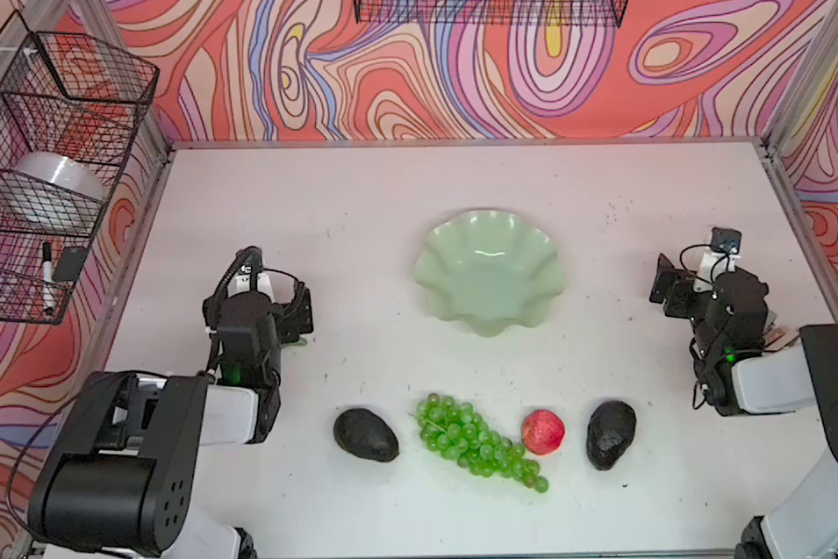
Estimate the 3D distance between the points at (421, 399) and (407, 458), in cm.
7.7
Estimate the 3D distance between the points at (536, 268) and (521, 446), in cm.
28.5
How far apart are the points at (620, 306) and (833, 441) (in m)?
0.485
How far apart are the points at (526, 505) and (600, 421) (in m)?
0.144
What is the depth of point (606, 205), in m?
1.148
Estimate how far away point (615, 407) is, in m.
0.858
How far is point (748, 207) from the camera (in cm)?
114.8
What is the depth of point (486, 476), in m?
0.826
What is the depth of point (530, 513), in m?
0.826
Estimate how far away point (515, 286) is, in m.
1.040
